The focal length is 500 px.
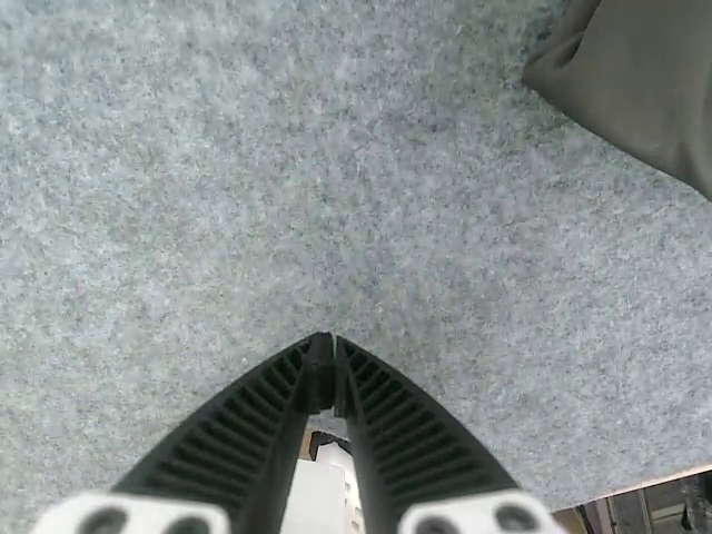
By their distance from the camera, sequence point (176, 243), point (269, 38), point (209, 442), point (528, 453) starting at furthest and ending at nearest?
point (528, 453) → point (176, 243) → point (269, 38) → point (209, 442)

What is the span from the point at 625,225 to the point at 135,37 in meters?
0.22

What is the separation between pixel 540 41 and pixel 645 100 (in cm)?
5.1

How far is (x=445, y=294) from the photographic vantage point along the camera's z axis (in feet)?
0.77

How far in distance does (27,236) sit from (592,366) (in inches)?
10.75

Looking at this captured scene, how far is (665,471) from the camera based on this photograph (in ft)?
0.88

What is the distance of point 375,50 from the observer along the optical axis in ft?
0.67

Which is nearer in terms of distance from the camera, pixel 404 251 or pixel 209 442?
pixel 209 442

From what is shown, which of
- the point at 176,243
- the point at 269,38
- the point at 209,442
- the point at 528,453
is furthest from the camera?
the point at 528,453

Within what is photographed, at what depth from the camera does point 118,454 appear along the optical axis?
10.38 inches

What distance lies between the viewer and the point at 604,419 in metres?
0.26

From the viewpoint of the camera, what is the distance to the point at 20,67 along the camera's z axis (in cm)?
20.5

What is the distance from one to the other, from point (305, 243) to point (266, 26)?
0.09 metres

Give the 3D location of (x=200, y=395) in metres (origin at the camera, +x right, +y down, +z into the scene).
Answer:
(-0.083, 0.064, 0.253)

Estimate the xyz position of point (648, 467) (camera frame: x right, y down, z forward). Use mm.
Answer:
(150, 107, 268)

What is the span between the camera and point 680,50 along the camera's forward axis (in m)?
0.17

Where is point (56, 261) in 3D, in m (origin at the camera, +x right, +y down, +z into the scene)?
(-0.142, -0.003, 0.231)

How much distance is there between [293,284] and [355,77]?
95 millimetres

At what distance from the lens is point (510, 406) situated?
0.832 feet

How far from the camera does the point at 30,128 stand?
0.21m

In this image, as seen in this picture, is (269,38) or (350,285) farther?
(350,285)

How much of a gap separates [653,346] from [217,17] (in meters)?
0.25

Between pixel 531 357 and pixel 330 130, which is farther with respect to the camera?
pixel 531 357
